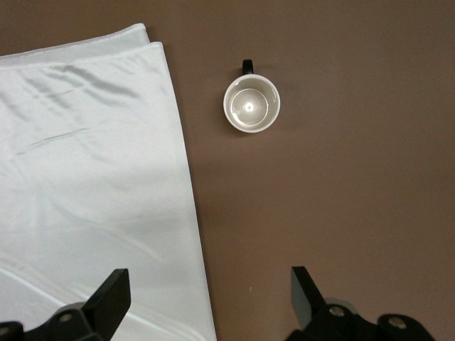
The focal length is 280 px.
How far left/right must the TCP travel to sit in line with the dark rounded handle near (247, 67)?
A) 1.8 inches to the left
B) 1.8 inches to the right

B) 1.8 inches to the right

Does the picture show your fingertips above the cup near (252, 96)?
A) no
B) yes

A) no

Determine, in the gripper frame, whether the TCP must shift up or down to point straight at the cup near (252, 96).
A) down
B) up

B) up

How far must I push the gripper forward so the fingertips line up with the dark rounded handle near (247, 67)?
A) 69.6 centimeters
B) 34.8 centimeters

B) 34.8 centimeters

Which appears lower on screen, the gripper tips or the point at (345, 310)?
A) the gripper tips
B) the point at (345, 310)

B) the point at (345, 310)

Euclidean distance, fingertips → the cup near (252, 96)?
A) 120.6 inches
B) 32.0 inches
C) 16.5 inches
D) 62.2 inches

C) 16.5 inches

